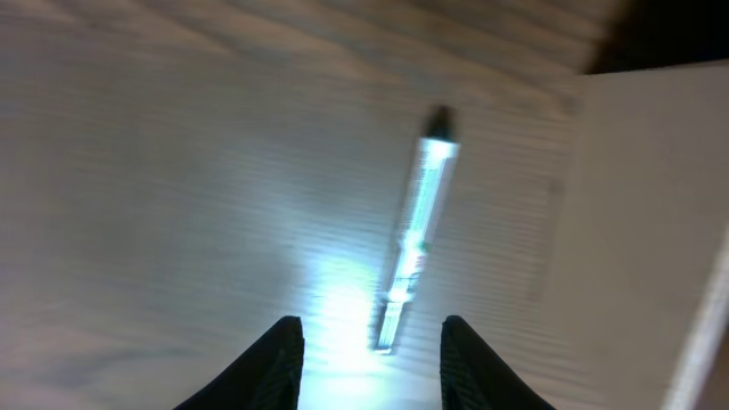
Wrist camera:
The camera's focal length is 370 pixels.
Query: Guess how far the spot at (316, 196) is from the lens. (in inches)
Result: 7.9 in from the camera.
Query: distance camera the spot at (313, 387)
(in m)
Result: 0.240 m or so.
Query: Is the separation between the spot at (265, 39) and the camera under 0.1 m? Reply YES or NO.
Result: NO
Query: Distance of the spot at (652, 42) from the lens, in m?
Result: Depth: 0.180 m.
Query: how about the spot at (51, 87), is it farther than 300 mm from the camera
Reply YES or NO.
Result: NO
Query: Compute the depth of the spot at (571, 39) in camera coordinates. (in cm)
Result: It's about 17.9 cm away.
